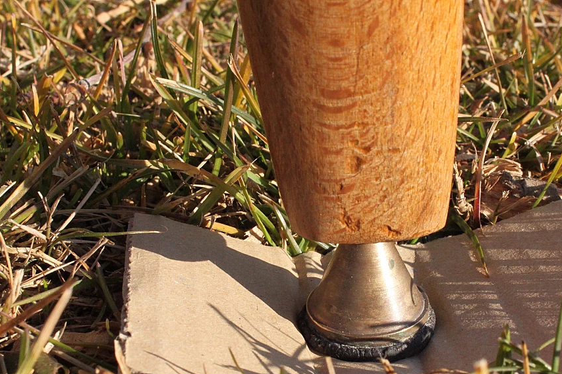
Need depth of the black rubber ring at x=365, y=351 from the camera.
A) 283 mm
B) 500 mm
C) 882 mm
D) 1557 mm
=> A) 283 mm
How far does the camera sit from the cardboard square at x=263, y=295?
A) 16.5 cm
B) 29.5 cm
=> B) 29.5 cm
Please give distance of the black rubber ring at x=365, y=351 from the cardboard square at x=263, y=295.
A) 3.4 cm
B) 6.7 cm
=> A) 3.4 cm
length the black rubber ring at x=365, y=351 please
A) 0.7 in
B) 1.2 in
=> B) 1.2 in
